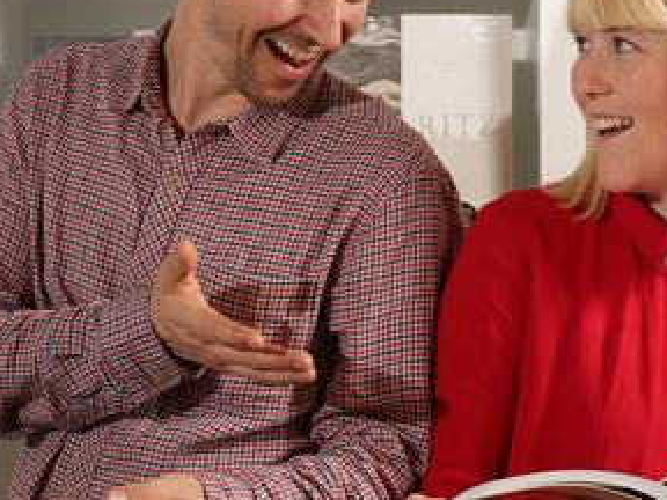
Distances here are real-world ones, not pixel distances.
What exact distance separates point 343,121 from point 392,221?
0.45ft

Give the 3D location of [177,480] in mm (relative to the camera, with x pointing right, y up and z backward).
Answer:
(-130, -192, -1380)

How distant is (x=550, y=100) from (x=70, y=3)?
0.79 metres

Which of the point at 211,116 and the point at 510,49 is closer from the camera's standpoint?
the point at 211,116

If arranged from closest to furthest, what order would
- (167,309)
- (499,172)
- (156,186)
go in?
(167,309) → (156,186) → (499,172)

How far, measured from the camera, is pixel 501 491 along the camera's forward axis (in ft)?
3.83

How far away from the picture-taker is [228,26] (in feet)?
5.31

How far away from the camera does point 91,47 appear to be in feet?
5.93

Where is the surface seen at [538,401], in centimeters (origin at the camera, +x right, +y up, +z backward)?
(19, -14, -149)

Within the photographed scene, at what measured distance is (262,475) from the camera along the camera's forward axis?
146 cm

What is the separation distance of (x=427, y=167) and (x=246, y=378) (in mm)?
294

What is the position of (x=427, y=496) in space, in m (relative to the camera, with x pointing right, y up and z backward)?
(0.08, -0.21, -1.38)

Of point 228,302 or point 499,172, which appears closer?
point 228,302

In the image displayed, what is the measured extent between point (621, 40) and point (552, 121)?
639mm

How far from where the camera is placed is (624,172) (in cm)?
151

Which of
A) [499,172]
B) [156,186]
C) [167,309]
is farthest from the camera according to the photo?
[499,172]

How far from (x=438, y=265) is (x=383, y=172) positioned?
0.35 feet

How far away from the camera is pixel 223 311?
62.2 inches

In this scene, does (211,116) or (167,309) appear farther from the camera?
(211,116)

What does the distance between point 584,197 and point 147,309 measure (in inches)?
17.3

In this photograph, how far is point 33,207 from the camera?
5.49ft

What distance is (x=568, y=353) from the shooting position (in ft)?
4.91

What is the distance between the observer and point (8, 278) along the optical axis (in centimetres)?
167
